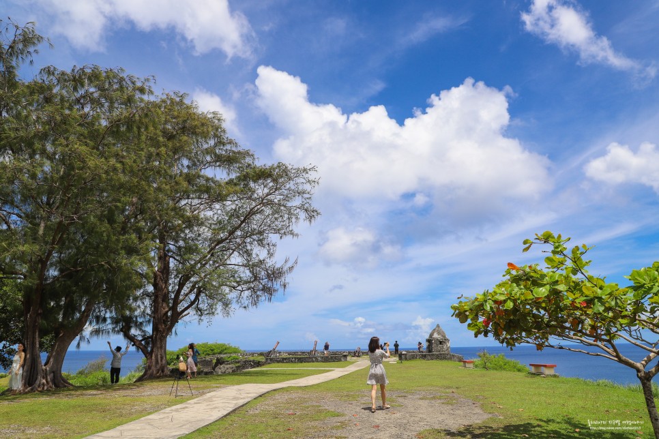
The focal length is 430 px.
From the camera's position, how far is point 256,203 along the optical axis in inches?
885

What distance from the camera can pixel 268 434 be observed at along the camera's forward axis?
7535 mm

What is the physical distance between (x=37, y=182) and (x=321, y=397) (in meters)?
11.2

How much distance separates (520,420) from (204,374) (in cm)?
1750

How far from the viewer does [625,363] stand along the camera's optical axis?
236 inches

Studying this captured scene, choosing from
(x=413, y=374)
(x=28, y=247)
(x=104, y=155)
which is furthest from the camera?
(x=413, y=374)

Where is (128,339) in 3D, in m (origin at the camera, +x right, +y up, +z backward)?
(-10.18, -6.07, -21.98)

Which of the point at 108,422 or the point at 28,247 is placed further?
the point at 28,247

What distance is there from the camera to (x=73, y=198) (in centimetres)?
1432

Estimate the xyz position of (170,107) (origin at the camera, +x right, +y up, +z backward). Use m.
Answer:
(-8.19, 5.80, -22.41)

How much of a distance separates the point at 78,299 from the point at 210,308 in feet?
20.6

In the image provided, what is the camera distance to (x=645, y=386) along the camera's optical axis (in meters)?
6.11

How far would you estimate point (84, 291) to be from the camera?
1672cm

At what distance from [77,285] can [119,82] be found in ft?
27.1

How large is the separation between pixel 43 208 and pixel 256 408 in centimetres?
1025

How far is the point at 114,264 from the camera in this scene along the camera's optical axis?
15406 mm

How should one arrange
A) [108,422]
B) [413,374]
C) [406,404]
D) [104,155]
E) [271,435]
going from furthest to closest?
[413,374]
[104,155]
[406,404]
[108,422]
[271,435]

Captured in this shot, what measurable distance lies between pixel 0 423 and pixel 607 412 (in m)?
12.8

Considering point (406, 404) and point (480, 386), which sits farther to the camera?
point (480, 386)

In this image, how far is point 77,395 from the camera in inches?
549

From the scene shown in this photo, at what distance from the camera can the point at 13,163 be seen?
43.1ft

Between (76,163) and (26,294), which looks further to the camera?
(26,294)

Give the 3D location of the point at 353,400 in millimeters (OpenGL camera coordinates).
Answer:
(616, -4738, -11344)
